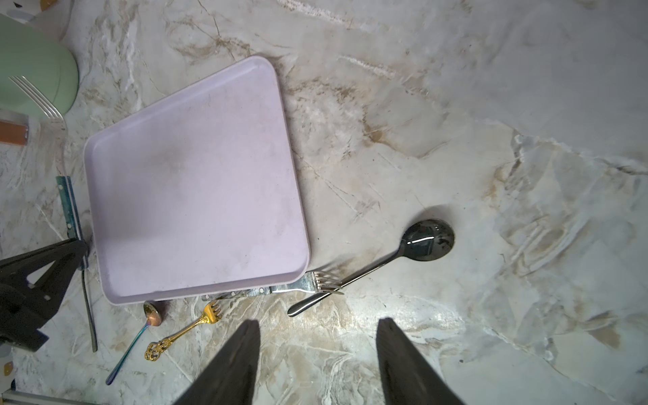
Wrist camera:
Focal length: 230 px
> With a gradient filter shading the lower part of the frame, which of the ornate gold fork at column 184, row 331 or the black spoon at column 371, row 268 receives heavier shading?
the ornate gold fork
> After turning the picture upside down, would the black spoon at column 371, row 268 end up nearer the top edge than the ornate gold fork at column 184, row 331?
no
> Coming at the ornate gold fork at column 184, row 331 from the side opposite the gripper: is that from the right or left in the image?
left
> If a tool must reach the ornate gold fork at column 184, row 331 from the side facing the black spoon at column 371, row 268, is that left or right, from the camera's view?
right
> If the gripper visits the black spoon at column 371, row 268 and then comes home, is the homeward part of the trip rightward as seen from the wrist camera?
no
